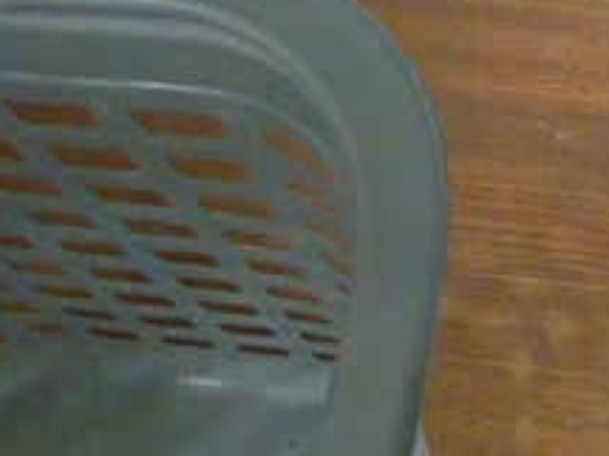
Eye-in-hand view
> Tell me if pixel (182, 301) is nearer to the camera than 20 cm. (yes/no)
No.
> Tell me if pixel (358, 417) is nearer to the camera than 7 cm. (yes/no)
No.
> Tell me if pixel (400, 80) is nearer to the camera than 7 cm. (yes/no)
No.
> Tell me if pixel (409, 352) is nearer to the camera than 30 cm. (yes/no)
Yes.
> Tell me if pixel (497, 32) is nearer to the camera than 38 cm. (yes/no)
No.
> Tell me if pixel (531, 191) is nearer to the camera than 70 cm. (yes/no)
Yes.
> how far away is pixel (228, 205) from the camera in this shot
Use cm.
32.1
